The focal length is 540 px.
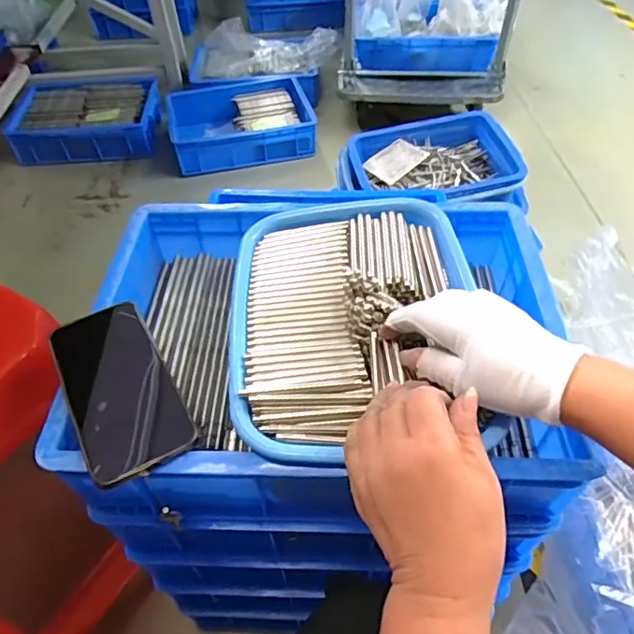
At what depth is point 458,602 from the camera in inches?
11.16

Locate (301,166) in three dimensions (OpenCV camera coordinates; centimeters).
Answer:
(-4.4, -43.2, 154.6)

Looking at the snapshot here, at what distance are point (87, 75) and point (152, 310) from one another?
1.55 m

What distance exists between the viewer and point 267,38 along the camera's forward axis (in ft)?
5.65

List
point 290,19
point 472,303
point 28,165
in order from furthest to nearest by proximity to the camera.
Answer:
point 290,19, point 28,165, point 472,303

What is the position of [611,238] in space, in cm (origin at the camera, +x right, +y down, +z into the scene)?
(50.4, -13.4, 92.0)

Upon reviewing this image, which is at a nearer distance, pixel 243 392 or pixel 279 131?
pixel 243 392

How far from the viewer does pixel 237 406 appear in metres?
0.40

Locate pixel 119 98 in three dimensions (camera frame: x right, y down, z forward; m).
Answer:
(-0.624, -0.689, 1.695)

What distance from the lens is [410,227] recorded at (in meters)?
0.53

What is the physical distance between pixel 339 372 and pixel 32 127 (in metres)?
1.51

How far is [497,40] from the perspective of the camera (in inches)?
56.02

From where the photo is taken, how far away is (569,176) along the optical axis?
1.39 metres

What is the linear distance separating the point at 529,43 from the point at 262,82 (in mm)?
943

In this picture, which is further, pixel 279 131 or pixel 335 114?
pixel 335 114

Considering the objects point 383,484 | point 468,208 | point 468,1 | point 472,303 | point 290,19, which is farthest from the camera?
point 290,19

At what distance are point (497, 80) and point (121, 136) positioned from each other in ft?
3.43

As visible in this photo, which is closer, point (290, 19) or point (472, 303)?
point (472, 303)

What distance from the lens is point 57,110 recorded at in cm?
160.7

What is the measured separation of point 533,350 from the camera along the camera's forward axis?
0.36 meters

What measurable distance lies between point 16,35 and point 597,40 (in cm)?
203.9

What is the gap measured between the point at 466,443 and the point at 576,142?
1.49 metres

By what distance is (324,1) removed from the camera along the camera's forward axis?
202.7cm
